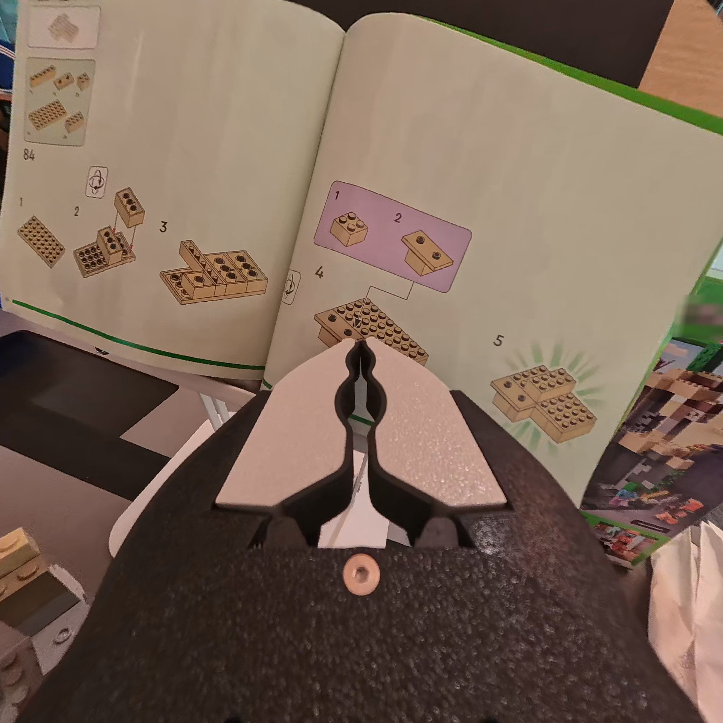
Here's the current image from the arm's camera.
**Question:** Find how much deeper the spot at pixel (9, 247) is than the spot at pixel (616, 310) in this image. Give it in inches.
**Answer:** ~2.1 in.

**Question:** Find how much deeper the spot at pixel (629, 516) is than the spot at pixel (6, 634) in this image. Give it in inches.
**Answer:** ~5.7 in.

**Question:** Find how much deeper the spot at pixel (169, 370) is than the spot at pixel (566, 182) in this image. Give it in inches.
**Answer:** ~1.9 in.

